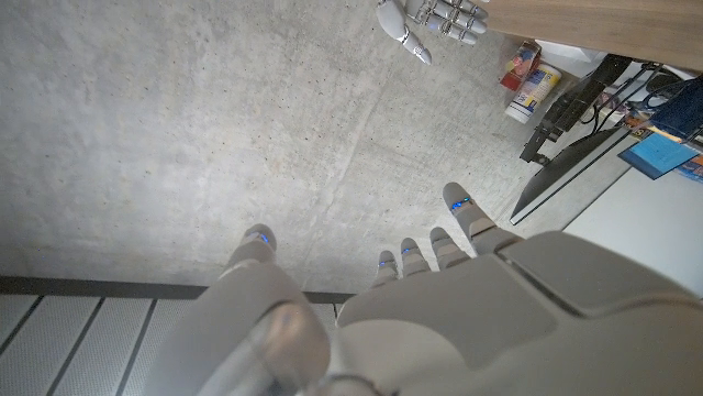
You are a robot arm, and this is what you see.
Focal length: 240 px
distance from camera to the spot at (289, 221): 49.7 in
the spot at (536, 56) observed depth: 36.9 in
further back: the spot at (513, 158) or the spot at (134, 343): the spot at (513, 158)
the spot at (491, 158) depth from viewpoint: 52.1 in
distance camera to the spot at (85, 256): 43.5 in
